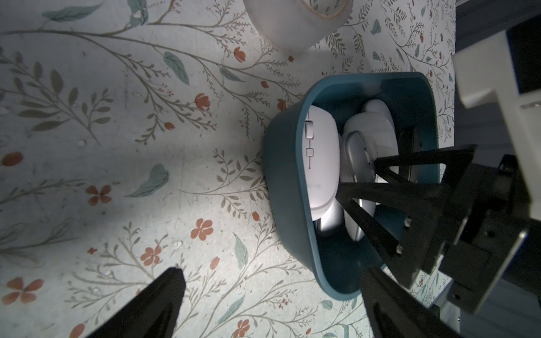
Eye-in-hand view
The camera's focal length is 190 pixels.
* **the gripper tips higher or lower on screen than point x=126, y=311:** Higher
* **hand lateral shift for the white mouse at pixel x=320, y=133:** Right: 4 centimeters
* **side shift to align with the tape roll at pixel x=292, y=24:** Right: 2 centimeters
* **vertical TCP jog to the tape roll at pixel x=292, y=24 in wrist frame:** Up: 12 centimeters
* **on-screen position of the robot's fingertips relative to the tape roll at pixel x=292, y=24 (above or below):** Below
